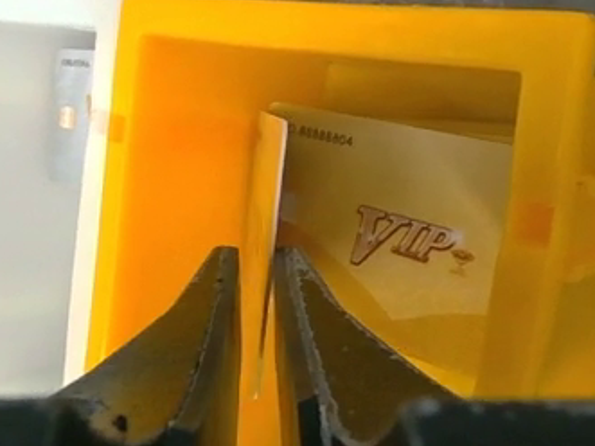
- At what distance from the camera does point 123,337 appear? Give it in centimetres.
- 20.8 cm
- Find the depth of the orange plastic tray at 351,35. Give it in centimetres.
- 14.9 cm
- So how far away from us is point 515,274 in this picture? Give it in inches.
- 5.3 in
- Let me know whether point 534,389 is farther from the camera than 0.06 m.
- Yes
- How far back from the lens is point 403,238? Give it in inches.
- 7.5 in
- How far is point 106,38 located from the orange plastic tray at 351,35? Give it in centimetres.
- 7.9 cm
